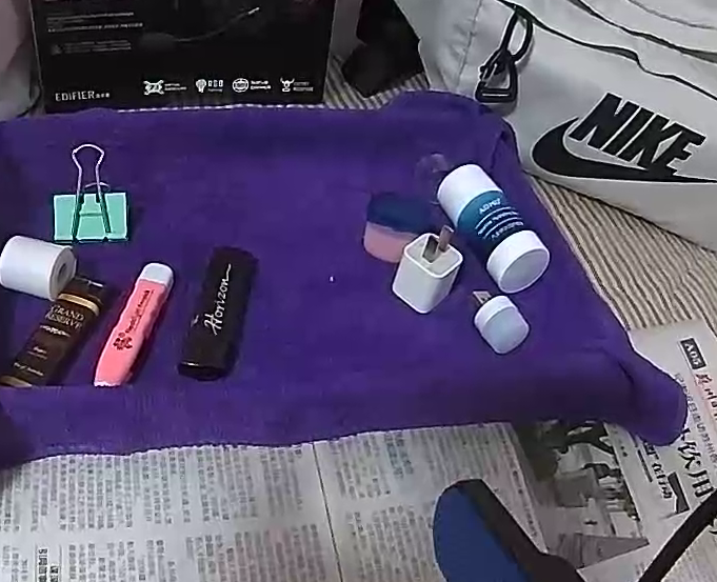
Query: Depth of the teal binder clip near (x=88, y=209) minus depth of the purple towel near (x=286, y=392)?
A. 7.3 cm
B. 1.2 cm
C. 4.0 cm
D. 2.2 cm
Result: A
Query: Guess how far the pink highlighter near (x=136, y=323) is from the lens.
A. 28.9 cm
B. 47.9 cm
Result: A
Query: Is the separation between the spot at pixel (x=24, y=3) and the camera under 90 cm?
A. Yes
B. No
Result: A
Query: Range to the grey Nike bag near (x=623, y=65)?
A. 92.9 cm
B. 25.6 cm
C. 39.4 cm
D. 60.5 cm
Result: C
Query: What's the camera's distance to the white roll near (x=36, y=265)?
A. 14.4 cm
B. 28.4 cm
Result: B
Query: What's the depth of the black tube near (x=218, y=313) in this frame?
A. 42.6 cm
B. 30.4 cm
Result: B
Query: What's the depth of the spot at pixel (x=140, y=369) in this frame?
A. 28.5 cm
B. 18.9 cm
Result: A
